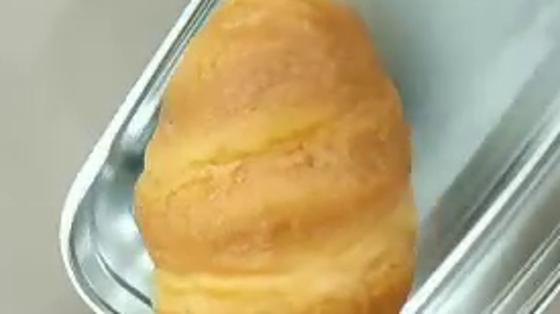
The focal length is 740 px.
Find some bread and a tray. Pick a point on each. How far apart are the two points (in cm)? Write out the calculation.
Bread: pixel (275, 192), depth: about 9.9 cm
Tray: pixel (546, 15), depth: about 23.0 cm
Gap in the image plane: about 9.7 cm
Depth gap = 23.0 - 9.9 = 13.1 cm
Total distance = sqrt(gap in the image plane^2 + depth gap^2) = sqrt(9.7^2 + 13.1^2) = 16.3 cm
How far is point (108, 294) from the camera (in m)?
0.21
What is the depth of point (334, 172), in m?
0.10
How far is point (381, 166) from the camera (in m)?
0.10
